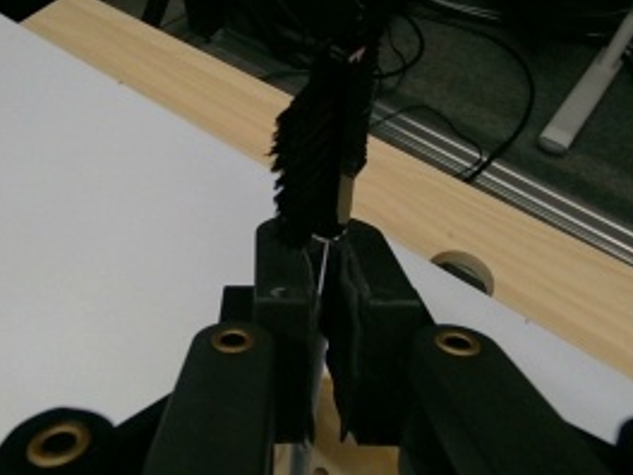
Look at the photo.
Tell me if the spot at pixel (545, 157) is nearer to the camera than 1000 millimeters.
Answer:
No.
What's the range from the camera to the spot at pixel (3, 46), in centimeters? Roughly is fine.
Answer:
49 centimeters.
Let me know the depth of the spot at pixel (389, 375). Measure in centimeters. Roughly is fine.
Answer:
8 centimeters.
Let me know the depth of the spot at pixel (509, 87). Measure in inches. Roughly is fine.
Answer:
57 inches.
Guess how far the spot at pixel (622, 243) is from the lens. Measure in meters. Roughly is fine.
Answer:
1.22 meters.
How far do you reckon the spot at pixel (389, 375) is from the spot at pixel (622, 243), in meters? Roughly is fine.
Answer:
1.32 meters.
